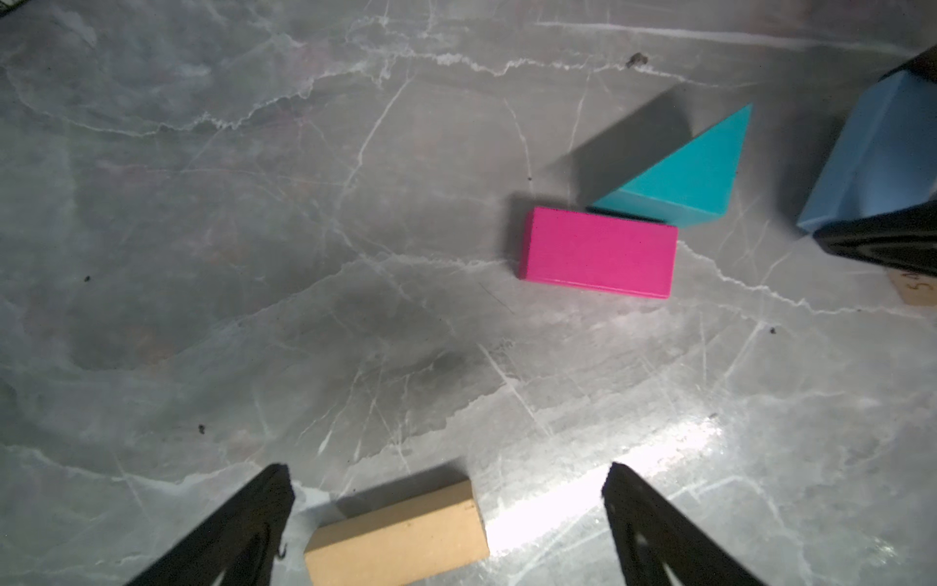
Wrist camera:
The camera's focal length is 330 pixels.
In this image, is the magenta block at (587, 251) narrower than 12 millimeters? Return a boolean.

False

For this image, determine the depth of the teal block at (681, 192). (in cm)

12.1 centimeters

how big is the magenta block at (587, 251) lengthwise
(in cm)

6.3 centimeters

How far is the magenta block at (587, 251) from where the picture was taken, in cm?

13.6 centimeters

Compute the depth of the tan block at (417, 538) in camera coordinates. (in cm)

13.7 centimeters

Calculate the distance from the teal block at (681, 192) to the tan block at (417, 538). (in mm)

165 millimeters

